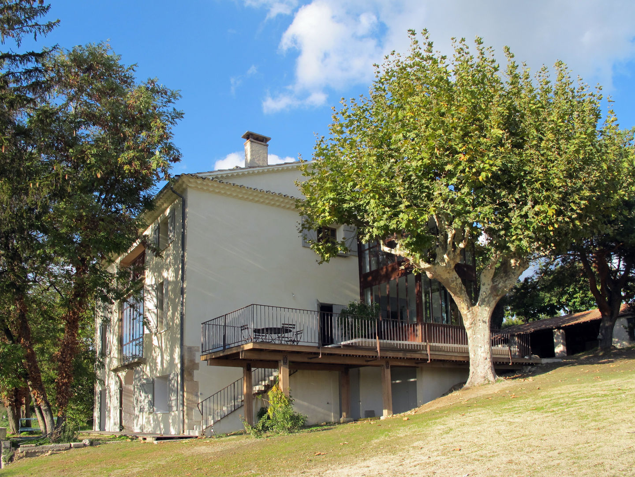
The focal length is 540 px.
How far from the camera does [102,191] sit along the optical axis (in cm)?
1911

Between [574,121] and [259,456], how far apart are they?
12.9 m

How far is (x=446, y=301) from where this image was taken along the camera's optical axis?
68.8ft

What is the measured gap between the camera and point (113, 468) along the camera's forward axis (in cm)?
1132

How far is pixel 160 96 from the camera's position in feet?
66.1

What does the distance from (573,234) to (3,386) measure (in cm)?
2573

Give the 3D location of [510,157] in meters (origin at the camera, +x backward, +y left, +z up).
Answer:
(-15.45, -5.54, 2.33)

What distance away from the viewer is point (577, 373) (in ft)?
55.7

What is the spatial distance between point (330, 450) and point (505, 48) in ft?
41.6

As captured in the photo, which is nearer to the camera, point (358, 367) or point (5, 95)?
point (5, 95)

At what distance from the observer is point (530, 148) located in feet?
51.9

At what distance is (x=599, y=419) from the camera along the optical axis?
10305 mm

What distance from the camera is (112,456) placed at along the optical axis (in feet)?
43.8

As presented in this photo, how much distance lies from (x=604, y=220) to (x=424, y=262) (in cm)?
706

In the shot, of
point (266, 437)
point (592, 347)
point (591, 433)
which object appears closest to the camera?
point (591, 433)

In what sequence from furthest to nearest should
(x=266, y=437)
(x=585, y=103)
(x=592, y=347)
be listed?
1. (x=592, y=347)
2. (x=585, y=103)
3. (x=266, y=437)

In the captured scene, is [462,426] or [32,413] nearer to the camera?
[462,426]

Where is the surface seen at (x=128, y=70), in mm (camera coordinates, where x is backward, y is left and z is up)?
(-20094, 7039, 6267)

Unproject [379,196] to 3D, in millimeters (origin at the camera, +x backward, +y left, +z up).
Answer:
(-16047, -1856, 1240)

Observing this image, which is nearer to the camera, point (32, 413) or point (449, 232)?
point (449, 232)

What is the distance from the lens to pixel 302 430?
14508 mm

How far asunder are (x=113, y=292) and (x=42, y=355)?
4.18m

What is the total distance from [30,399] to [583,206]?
37.7 meters
